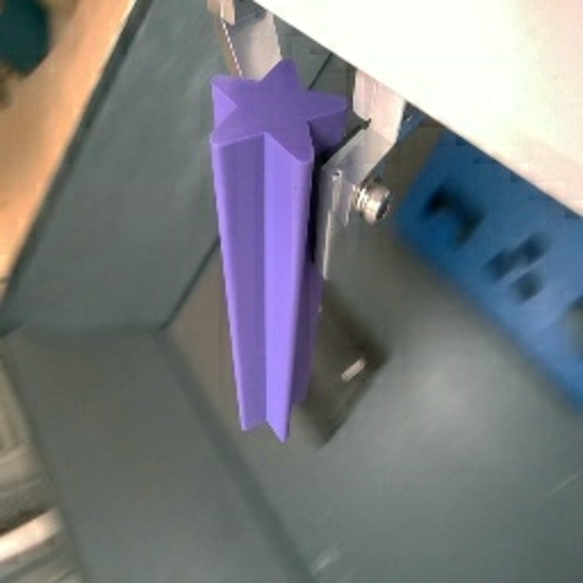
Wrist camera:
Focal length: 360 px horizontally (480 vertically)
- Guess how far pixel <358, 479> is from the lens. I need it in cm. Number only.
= 43.1
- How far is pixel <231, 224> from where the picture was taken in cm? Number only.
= 11.8
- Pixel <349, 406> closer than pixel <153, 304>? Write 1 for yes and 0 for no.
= 1
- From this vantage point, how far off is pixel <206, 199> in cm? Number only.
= 51.9
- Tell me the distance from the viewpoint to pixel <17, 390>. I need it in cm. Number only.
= 49.4
